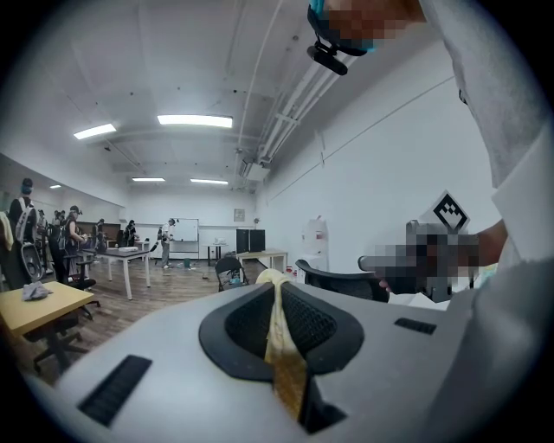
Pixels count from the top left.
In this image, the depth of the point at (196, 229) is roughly 4.83 metres.
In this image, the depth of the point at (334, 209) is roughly 1.54 metres.
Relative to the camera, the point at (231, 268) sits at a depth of 1.79 metres.
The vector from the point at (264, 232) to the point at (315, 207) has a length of 1.38 metres.
